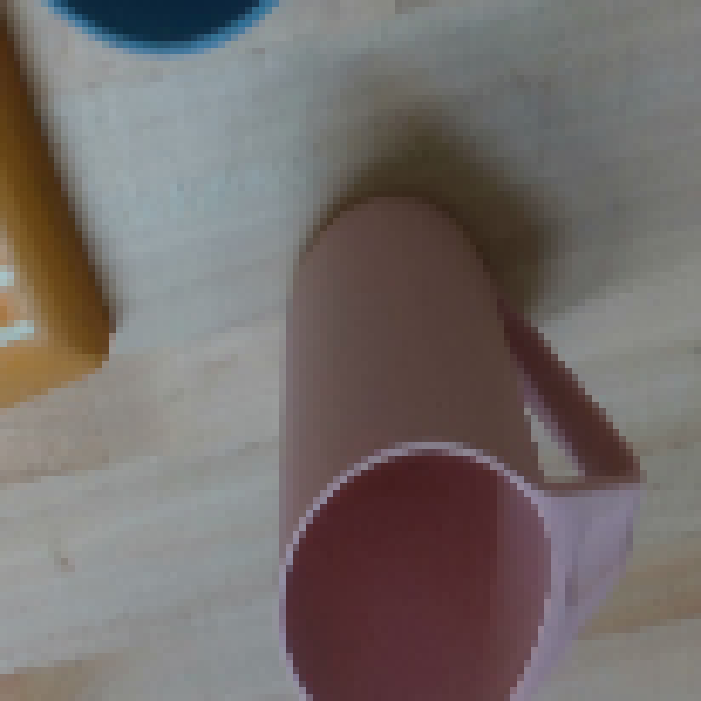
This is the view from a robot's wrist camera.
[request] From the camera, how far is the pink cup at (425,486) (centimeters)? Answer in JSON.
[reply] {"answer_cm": 28.4}
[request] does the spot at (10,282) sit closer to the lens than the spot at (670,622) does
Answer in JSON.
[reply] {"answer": true}
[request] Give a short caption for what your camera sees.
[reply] Pink cup on a pale tabletop
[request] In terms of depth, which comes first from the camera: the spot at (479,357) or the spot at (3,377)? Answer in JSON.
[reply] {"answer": "spot at (479,357)"}
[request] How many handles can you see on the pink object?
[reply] The pink object has one handle.
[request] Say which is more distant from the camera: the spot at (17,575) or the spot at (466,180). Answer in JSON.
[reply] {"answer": "spot at (17,575)"}
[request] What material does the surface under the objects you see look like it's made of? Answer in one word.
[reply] Wood
